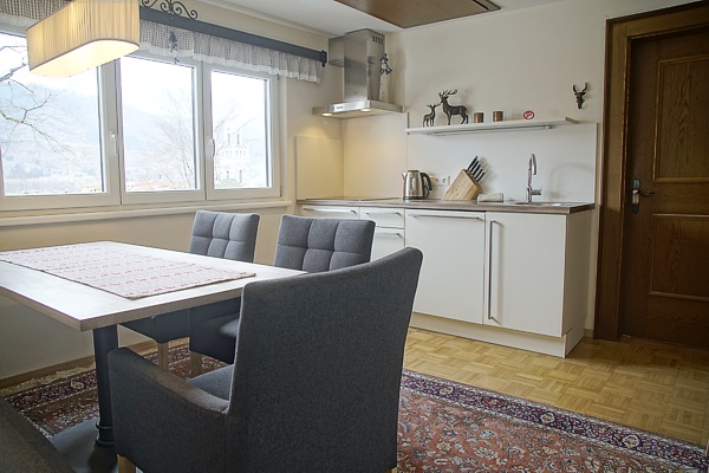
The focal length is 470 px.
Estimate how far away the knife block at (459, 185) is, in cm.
359.7
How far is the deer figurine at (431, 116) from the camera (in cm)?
369.3
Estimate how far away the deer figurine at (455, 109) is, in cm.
355.1
